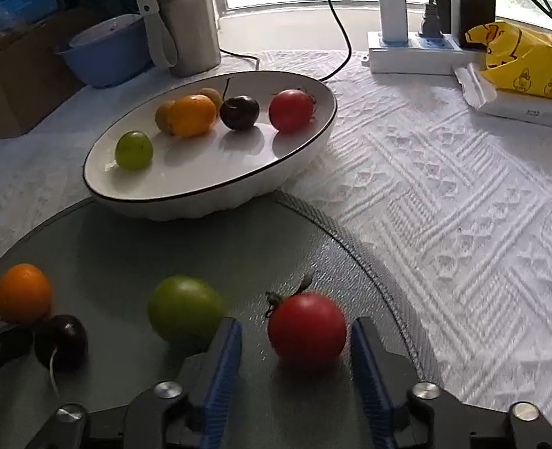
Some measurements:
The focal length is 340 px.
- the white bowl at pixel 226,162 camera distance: 8.6 inches
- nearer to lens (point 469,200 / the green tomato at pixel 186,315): The green tomato at pixel 186,315
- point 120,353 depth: 5.4 inches
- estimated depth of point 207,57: 14.7 inches
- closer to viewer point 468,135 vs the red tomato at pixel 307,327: The red tomato at pixel 307,327
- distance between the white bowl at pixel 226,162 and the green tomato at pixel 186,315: 4.9 inches
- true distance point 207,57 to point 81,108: 7.2 inches
